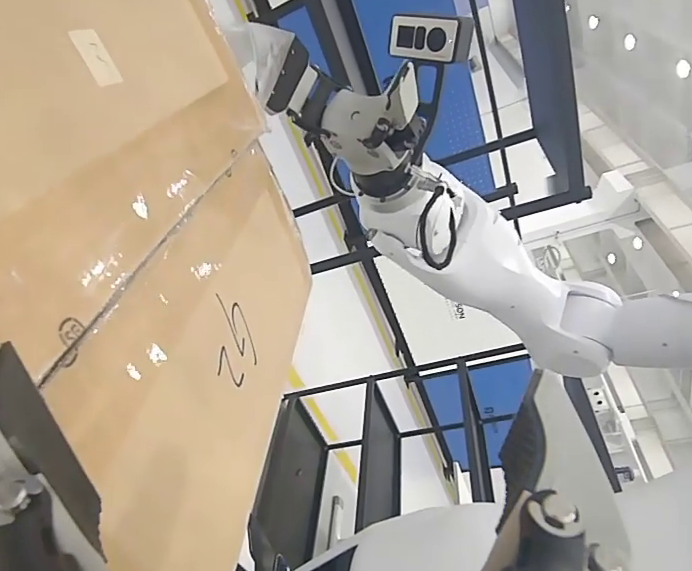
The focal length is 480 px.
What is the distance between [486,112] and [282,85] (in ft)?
9.308

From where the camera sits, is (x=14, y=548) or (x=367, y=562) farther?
(x=367, y=562)

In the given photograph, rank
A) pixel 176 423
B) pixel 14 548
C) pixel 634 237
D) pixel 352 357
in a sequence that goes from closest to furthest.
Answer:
pixel 14 548 → pixel 176 423 → pixel 352 357 → pixel 634 237

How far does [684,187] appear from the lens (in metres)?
5.132

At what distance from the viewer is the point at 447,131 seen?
2985 millimetres

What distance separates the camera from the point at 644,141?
5.672m

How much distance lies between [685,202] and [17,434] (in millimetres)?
6030

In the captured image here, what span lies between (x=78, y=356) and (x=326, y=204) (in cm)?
129.4

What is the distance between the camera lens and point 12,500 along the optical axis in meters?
0.065

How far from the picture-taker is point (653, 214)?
5024 mm

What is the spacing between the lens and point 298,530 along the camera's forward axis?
1.682 meters

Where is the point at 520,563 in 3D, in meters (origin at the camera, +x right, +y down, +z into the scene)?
(0.027, 0.042, 0.070)

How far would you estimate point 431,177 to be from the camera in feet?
1.568

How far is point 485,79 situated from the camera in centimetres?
288.9

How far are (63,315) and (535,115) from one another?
42.60 inches

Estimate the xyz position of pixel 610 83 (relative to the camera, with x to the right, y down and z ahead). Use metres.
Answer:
(2.943, -2.237, 5.852)

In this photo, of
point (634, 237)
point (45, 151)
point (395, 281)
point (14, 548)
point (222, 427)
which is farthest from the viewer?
point (634, 237)

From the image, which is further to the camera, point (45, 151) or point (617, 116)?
point (617, 116)

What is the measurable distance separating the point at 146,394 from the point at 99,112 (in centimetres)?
10.7

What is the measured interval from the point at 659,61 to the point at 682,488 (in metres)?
6.155

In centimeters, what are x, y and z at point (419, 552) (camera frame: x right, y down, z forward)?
(7.7, 27.2, 46.5)

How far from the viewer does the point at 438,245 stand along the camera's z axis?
0.486 metres

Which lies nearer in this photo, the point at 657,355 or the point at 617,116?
the point at 657,355
